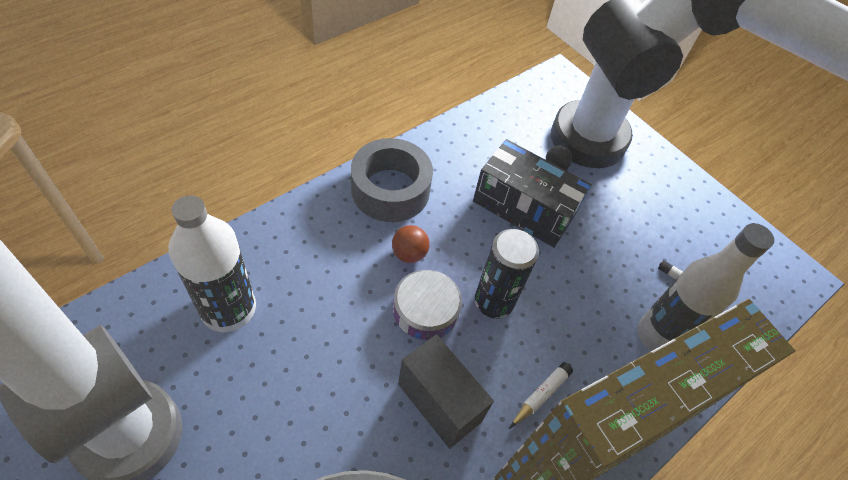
Query: What distance separates the block at (443, 391) from the camera?
A. 37.1cm
B. 62.8cm
C. 106.2cm
Result: B
Query: What distance separates the box at (530, 192) from the camera?
A. 264.5cm
B. 483.0cm
C. 144.9cm
D. 79.3cm
Result: D
Query: What distance separates the spot at (770, 9) from the camera?
A. 71.8cm
B. 46.5cm
C. 111.1cm
Result: A
Query: What distance separates the can at (506, 272) from the camera?
A. 130.4cm
B. 34.3cm
C. 66.9cm
D. 254.1cm
Result: C
Query: What distance separates the spot at (406, 288) from the camera?
A. 516.6cm
B. 270.3cm
C. 74.0cm
D. 141.4cm
Result: C
